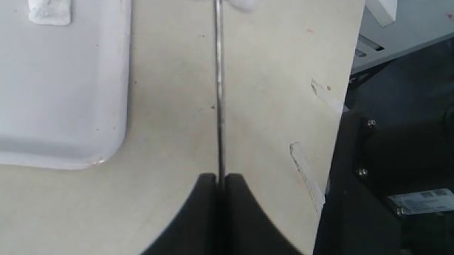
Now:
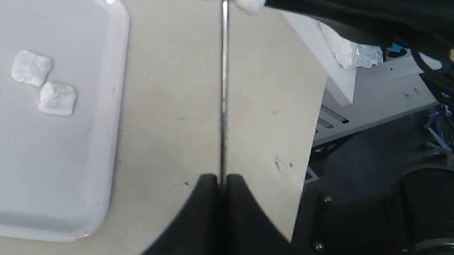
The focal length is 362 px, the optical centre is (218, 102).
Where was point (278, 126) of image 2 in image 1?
[314, 45]
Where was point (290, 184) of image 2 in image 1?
[328, 108]
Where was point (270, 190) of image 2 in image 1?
[306, 115]
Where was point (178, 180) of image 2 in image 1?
[204, 104]
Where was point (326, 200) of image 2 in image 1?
[370, 123]
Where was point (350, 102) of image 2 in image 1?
[392, 19]
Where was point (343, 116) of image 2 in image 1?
[378, 43]
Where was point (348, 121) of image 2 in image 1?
[382, 48]
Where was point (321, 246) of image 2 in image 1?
[365, 172]
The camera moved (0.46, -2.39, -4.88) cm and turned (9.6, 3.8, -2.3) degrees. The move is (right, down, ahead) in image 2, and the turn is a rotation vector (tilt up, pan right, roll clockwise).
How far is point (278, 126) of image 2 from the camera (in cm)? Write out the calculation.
Match in image 1: (314, 45)
Lens distortion: small
Without the rotation = (314, 45) rotated by (-9.6, -3.8, 2.3) degrees = (289, 110)
Shift in y = 110 - 126 = -16 px
Pixels from centre = 110 - 102 = 8 px
Depth = (focal length * move down - pixels from centre * move ahead) / shift = (362 * (-2.39) - 8 * (-4.88)) / (-16) = (-865.18 - (-39.04)) / (-16) = -826.14 / (-16) = 51.6 cm
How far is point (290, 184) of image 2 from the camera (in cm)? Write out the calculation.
Match in image 1: (328, 108)
Lens distortion: small
Without the rotation = (328, 108) rotated by (-9.6, -3.8, 2.3) degrees = (302, 173)
Shift in x = 302 - 290 = 12 px
Pixels from centre = 302 - 218 = 84 px
Depth = (focal length * move right - pixels from centre * move ahead) / shift = (362 * 0.46 - 84 * (-4.88)) / 12 = (166.52 - (-409.92)) / 12 = 576.44 / 12 = 48.0 cm
